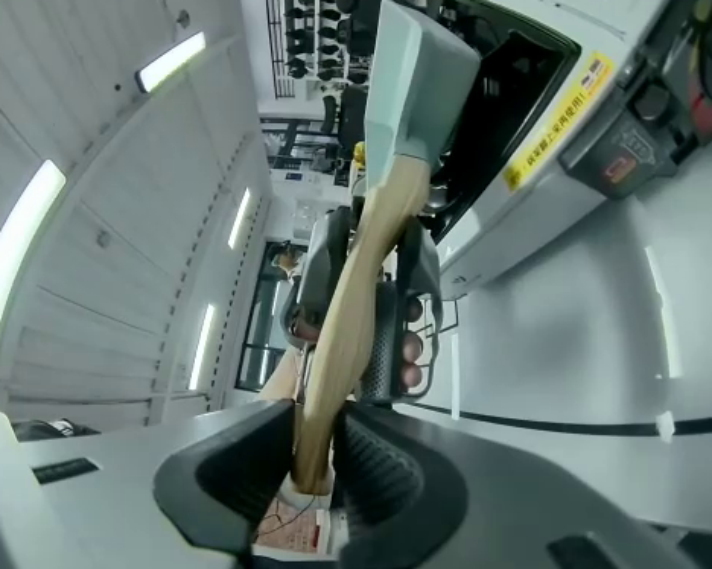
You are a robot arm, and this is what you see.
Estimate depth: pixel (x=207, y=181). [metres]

2.766m

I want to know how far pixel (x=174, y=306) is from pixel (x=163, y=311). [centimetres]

22.9cm

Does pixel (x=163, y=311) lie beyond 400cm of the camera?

Nope

